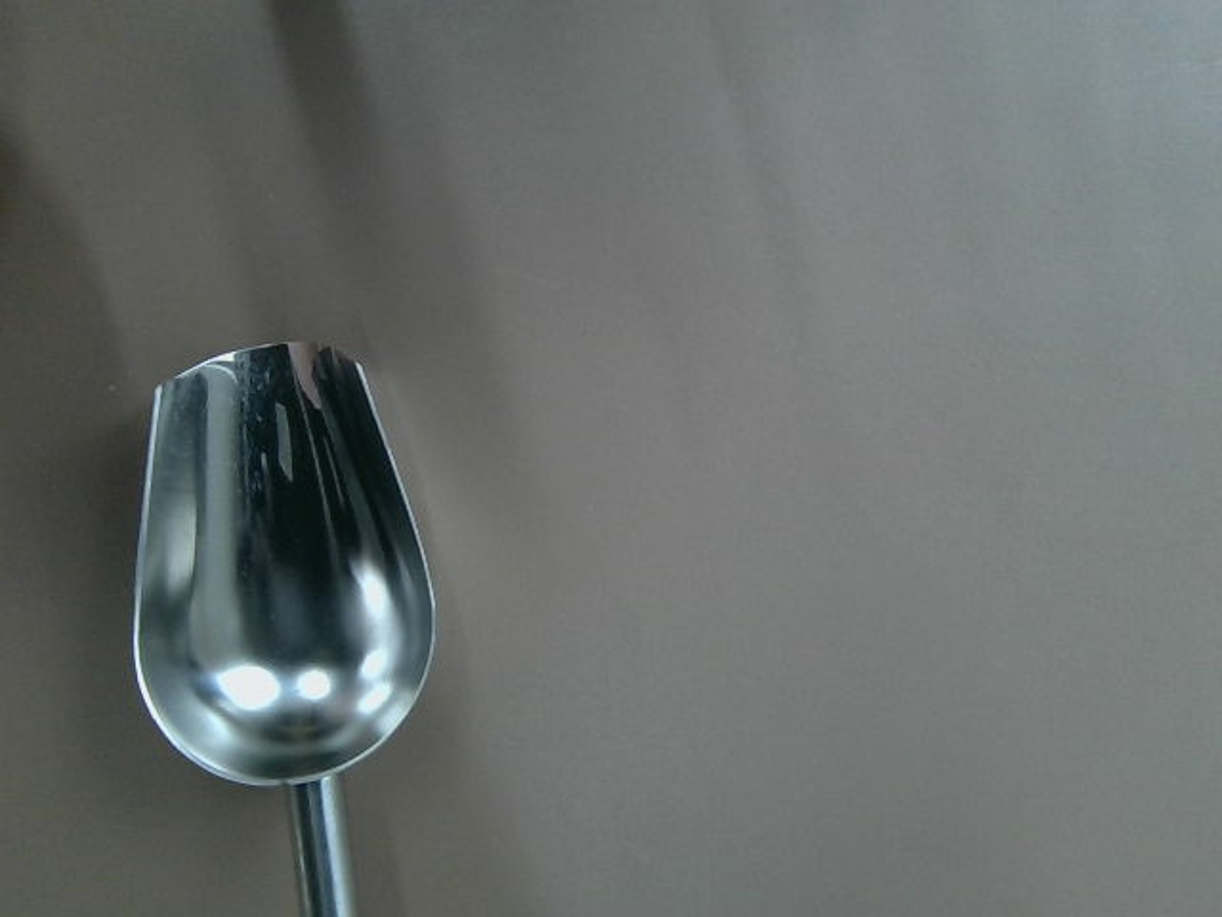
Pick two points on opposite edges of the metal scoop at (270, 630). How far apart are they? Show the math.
Real span ~ 9.7 cm
Edge pixels: (136, 630), (432, 630)
Span in pixels = 432 - 136 = 296 px
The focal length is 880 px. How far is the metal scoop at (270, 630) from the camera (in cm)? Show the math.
Depth = focal length * real span / span in pixels = 880 * 9.7 / 296 = 28.8 cm
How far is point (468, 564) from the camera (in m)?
0.335
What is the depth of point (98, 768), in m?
0.330
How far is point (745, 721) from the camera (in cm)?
34.5
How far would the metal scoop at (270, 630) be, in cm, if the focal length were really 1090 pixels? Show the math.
Depth = focal length * real span / span in pixels = 1090 * 9.7 / 296 = 35.7 cm
